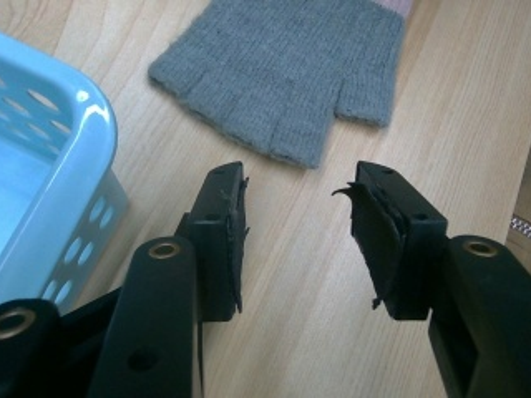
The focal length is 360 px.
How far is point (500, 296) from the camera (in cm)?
6.1
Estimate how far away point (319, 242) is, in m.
0.17
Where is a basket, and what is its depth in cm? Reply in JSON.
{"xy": [38, 196], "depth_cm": 7.5}
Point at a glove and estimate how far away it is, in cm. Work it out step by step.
Position in the image: (274, 65)
Edges: (160, 83), (394, 83)
Span in the image = 394 - 160 = 234 px
Physical span ≈ 12.4 cm
Depth = focal length * physical span / span in the image = 360 * 12.4 / 234 = 19.1 cm
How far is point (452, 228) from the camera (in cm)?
18.5
